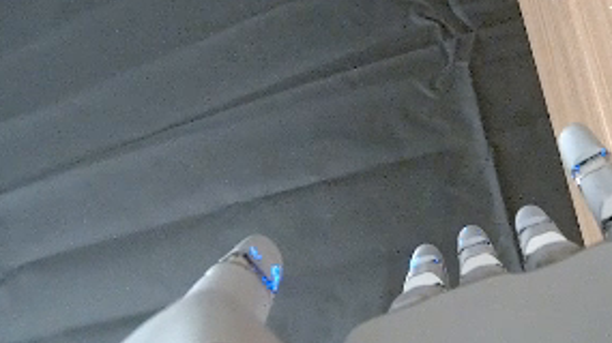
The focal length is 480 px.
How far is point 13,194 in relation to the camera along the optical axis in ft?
2.147

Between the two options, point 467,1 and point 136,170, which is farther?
point 136,170

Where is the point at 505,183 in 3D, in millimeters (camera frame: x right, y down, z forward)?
(210, 11, 467)

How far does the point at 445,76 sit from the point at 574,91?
0.159 meters

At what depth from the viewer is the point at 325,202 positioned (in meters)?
0.524

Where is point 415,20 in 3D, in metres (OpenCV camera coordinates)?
(0.124, -0.155, 0.512)

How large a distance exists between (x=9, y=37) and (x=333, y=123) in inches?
17.08

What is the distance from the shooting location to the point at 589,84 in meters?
0.315

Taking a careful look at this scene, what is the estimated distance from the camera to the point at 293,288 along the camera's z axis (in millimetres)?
524

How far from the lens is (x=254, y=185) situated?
0.553 m

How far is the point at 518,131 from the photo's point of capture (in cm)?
46.7

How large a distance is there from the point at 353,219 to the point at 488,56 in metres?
0.218

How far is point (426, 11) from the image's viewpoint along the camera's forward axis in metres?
0.509

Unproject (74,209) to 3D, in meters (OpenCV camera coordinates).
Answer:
(-0.257, 0.039, 0.624)

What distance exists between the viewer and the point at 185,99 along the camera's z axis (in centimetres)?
59.3

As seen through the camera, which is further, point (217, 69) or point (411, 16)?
point (217, 69)

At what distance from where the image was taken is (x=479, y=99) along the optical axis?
48.2 centimetres

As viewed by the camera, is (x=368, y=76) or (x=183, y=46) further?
(x=183, y=46)

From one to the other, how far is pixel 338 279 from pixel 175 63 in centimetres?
30.3

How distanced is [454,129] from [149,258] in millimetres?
363

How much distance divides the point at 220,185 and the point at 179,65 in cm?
14.3
